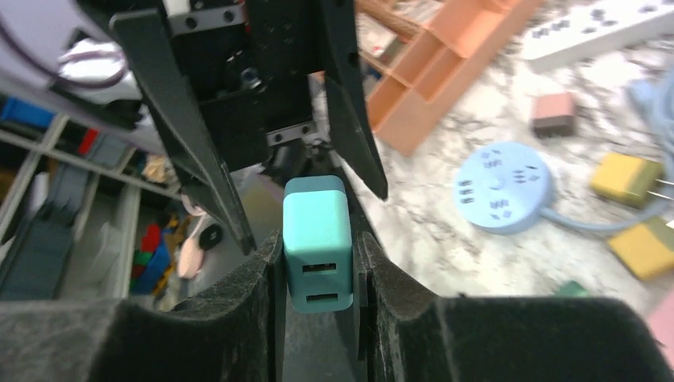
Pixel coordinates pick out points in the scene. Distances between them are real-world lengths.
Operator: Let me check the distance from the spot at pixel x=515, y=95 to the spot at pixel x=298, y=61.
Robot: About 363 millimetres.
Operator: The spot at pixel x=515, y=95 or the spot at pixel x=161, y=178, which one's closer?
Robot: That would be the spot at pixel x=515, y=95.
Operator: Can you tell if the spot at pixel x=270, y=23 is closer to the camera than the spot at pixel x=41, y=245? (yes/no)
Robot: yes
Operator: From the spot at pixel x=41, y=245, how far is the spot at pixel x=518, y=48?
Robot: roughly 2333 millimetres
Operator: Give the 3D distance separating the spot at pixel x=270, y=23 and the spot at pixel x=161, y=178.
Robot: Roughly 2536 millimetres in a straight line.
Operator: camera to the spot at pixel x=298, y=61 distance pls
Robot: Approximately 209 millimetres.
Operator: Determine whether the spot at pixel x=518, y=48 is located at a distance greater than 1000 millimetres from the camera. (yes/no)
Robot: no
